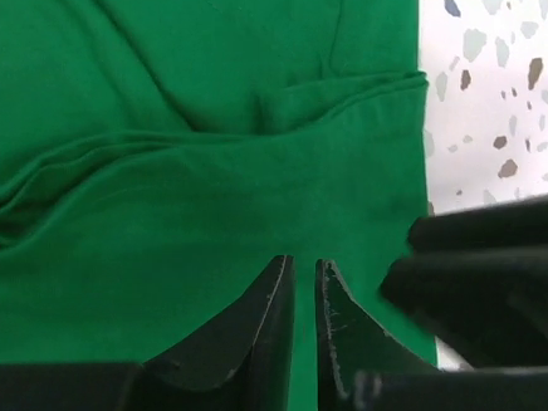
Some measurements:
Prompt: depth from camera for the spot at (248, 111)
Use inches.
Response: 7.9

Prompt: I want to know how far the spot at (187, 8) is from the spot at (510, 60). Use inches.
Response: 8.5

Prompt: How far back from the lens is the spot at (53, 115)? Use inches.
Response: 6.7

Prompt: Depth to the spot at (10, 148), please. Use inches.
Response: 6.6

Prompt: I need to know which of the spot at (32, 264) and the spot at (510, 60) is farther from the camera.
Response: spot at (510, 60)

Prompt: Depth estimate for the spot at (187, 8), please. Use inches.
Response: 7.4

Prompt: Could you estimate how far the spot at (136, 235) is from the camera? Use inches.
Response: 7.4

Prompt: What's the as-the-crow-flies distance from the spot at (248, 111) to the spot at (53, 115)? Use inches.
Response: 2.8

